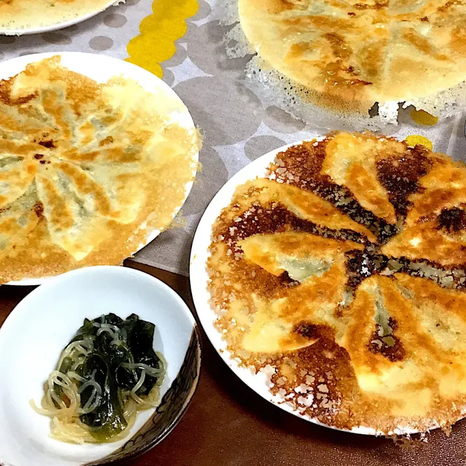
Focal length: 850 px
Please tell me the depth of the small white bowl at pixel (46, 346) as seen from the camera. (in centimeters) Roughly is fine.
54 cm.
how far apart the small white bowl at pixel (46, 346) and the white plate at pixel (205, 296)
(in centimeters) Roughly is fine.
11 cm.
